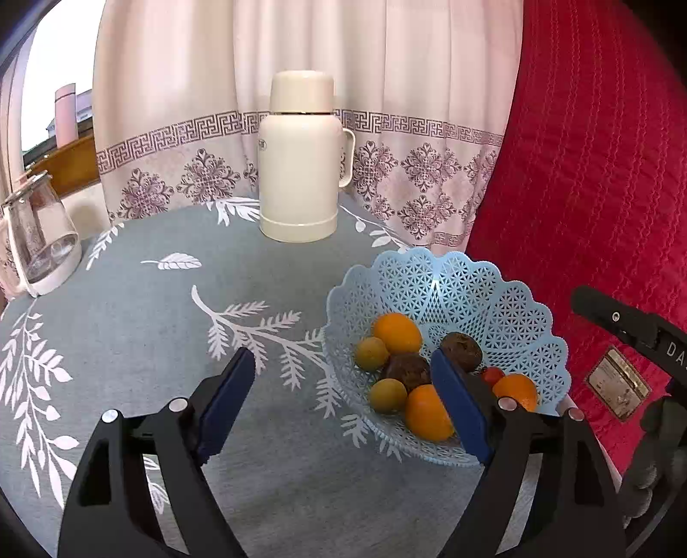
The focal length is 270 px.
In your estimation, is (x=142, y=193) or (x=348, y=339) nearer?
(x=348, y=339)

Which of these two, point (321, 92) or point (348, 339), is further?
point (321, 92)

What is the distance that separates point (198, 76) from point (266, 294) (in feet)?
1.537

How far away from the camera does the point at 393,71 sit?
1.732ft

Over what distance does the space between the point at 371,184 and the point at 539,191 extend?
0.661 m

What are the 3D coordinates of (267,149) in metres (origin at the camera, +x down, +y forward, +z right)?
(-0.171, 0.310, -0.099)

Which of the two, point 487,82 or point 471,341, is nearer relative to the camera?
point 471,341

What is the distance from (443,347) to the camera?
0.697 feet

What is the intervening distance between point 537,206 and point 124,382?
3.711 feet

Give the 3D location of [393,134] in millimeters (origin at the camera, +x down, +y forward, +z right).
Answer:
(-403, 649, 141)

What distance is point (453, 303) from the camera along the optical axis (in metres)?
0.267

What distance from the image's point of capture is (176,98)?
1.174 ft

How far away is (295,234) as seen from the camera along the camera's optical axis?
37.2 cm

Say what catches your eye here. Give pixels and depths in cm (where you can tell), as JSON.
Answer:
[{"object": "glass pitcher", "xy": [40, 240]}, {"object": "pale blue lattice fruit basket", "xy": [494, 296], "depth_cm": 24.8}, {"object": "table", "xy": [128, 327], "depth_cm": 21.8}, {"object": "cream thermos jug", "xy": [300, 159], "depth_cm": 31.7}]

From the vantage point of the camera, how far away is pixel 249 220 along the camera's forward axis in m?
0.429

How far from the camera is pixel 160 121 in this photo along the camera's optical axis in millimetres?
369

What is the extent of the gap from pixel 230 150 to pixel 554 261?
1.016 metres

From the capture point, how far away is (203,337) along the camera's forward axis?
0.734 feet
